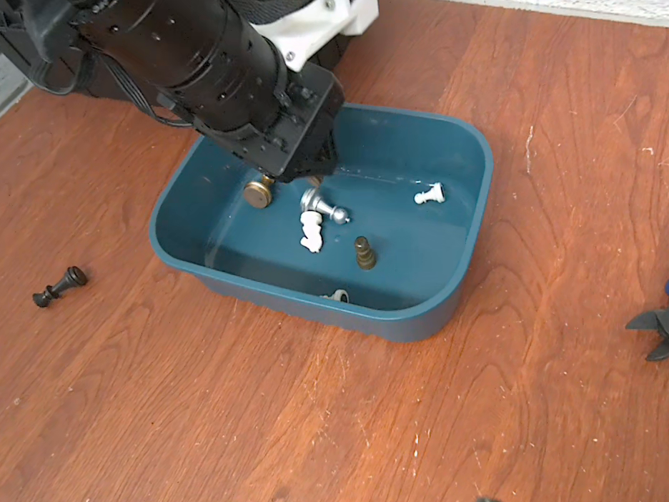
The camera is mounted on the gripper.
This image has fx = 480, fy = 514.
Prompt: What depth does the camera see pixel (x=605, y=230) at (millimetres)?
Response: 343

Prompt: Measure the straight-line distance from pixel (x=448, y=394) to pixel (x=18, y=394). Answer in millimetres.
Response: 345

Prompt: camera to pixel (x=467, y=485) distance pls
Answer in millimetres.
Response: 283

Prompt: Report the depth value at pixel (x=18, y=394). Answer in millimetres.
Response: 424

